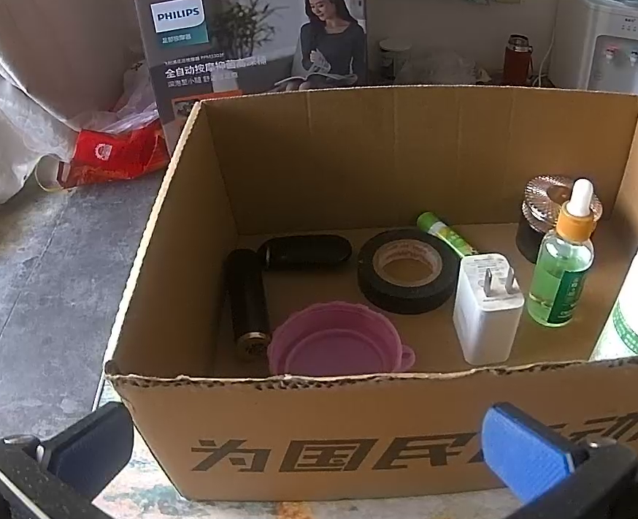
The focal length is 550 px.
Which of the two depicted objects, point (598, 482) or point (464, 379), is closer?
point (598, 482)

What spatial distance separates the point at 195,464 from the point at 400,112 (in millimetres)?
253

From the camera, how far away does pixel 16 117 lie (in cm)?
117.0

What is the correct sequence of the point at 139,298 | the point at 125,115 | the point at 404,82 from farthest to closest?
the point at 404,82 > the point at 125,115 > the point at 139,298

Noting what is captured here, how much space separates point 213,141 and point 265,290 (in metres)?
0.108

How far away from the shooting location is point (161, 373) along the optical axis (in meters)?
0.232

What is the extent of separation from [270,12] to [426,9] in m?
0.810

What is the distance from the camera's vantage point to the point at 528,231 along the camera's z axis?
1.205ft

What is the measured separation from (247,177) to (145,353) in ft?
0.634

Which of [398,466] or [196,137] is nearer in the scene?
[398,466]

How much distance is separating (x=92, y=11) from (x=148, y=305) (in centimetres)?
146.2

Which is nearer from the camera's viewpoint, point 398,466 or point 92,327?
point 398,466

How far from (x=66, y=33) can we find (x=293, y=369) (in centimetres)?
131.1

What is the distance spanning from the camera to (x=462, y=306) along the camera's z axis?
314 millimetres

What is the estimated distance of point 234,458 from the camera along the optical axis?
219 millimetres

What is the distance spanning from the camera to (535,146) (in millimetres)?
364

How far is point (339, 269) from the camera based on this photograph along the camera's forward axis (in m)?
0.380

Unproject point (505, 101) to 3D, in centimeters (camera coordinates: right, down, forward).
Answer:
(12.7, -10.7, 34.4)

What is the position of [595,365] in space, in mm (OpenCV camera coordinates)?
(99, 37, 174)

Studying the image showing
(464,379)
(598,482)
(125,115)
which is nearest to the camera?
(598,482)

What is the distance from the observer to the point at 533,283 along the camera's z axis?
32.8 centimetres

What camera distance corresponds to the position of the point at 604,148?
361 mm

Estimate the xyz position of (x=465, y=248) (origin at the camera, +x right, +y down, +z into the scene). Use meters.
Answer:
(0.101, -0.008, 0.367)
